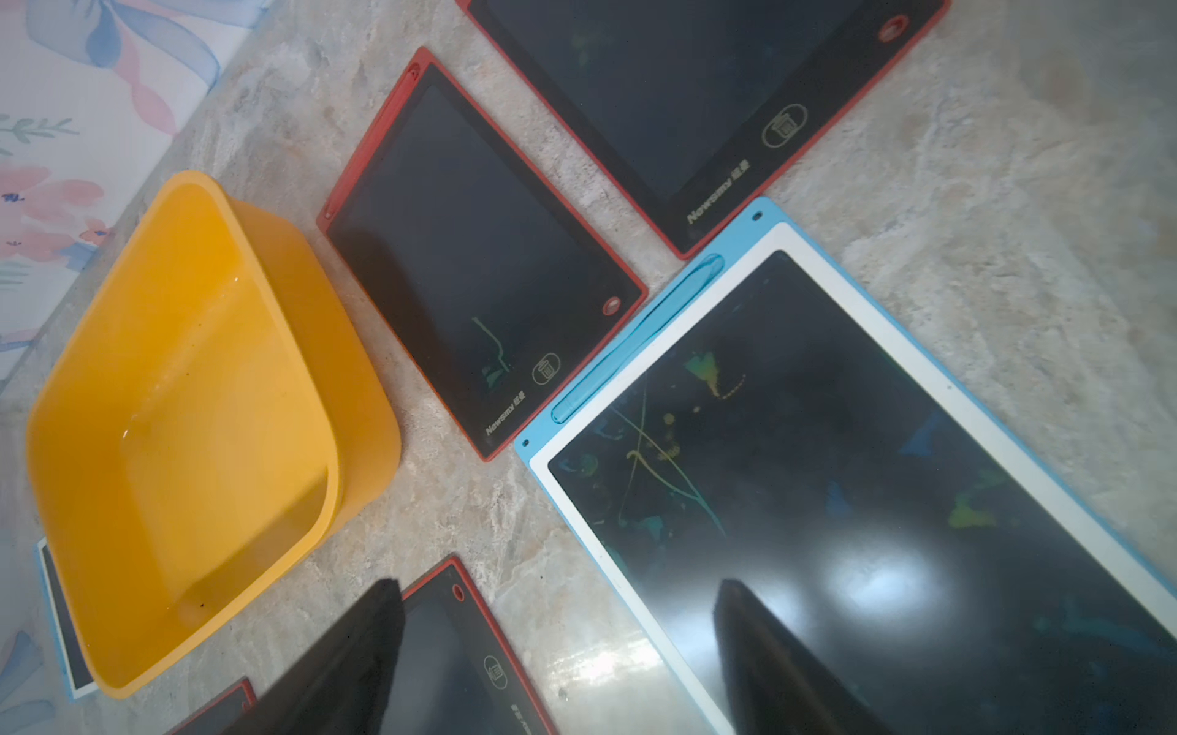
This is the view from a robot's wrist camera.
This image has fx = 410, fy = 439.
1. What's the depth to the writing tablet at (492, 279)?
about 10.3 in
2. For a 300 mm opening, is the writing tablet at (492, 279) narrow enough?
yes
